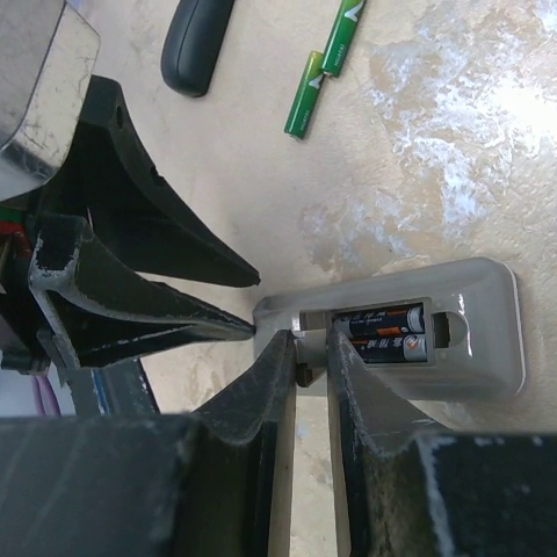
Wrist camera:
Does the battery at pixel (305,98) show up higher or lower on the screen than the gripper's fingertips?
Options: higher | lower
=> higher
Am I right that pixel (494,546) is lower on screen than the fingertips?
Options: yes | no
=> yes
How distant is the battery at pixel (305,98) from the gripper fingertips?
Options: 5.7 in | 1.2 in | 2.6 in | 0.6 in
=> 5.7 in
